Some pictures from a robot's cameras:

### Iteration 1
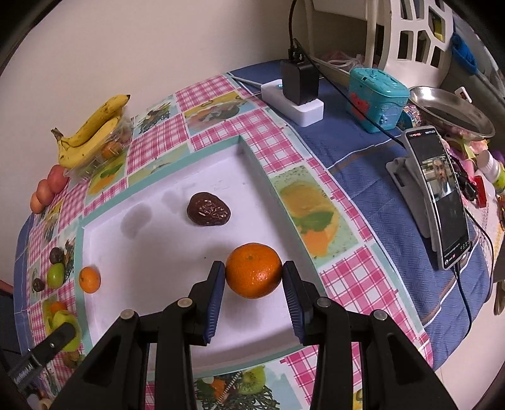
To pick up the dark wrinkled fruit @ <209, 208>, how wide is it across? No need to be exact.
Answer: 0.04 meters

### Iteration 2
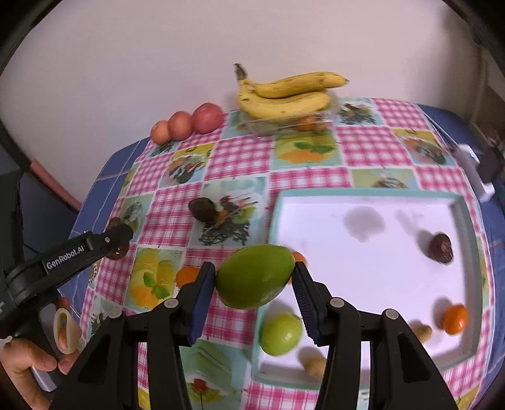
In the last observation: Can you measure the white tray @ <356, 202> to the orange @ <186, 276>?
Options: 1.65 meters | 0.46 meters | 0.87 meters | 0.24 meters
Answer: 0.24 meters
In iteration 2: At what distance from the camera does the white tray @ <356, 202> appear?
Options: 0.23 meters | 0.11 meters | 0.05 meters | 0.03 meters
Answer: 0.23 meters
